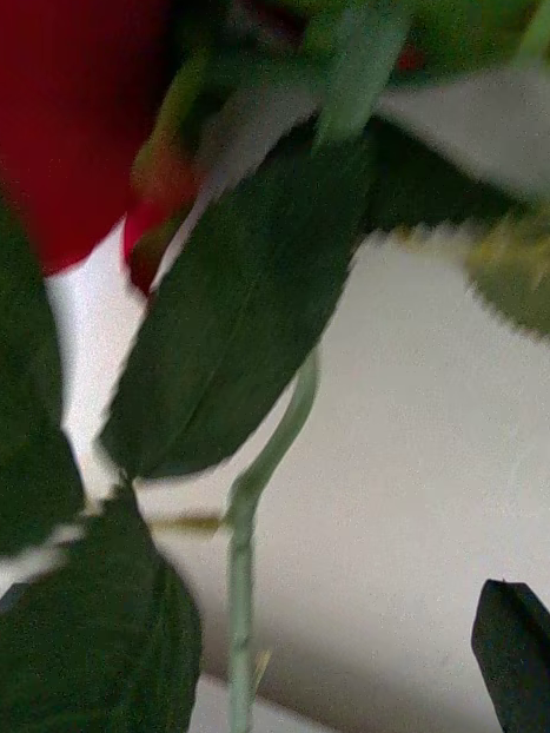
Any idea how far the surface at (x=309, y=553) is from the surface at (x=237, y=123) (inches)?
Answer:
Estimated: 5.0 inches.
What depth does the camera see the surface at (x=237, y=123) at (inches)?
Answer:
4.1 inches or so.
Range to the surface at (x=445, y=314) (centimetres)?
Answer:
That's 11.2 centimetres.
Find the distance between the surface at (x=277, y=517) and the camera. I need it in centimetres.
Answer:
The camera is 14.7 centimetres from the surface at (x=277, y=517).
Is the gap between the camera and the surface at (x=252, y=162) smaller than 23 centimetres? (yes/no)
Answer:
yes
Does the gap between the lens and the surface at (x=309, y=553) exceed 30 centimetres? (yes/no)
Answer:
no
